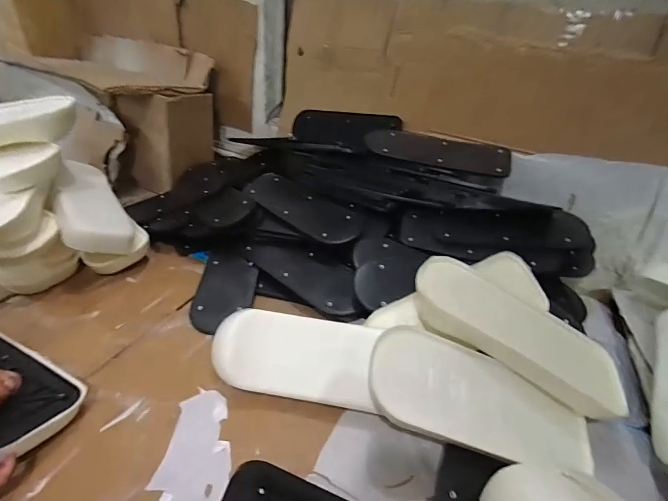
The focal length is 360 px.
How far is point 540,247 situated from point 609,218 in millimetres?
235

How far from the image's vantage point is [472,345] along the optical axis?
66.8 cm

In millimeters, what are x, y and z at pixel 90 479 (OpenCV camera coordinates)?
(-399, 374, 581)

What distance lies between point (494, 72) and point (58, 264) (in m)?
1.296

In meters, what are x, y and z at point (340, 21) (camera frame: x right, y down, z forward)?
(0.021, -0.737, 1.141)

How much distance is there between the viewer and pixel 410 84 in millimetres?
1138

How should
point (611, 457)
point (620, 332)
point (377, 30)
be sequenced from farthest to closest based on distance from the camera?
point (377, 30)
point (620, 332)
point (611, 457)

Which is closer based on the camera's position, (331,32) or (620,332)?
(620,332)

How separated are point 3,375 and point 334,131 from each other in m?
1.055

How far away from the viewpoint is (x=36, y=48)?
5.074 feet

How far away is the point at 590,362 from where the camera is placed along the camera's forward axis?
26.05 inches

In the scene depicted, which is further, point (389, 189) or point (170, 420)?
point (389, 189)

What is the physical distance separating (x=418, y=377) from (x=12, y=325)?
0.872 m

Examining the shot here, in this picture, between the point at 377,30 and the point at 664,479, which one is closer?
the point at 664,479

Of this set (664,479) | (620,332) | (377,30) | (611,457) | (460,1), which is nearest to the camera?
(664,479)

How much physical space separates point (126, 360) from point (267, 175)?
70.6 centimetres

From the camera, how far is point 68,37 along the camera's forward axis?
5.148 feet

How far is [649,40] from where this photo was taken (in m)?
0.780

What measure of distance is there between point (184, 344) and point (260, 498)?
0.528 metres

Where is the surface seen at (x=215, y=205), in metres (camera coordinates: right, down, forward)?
(-0.356, -0.136, 1.072)

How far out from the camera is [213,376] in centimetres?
73.9

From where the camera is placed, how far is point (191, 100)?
1.238 metres

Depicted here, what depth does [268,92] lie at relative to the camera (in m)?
1.330
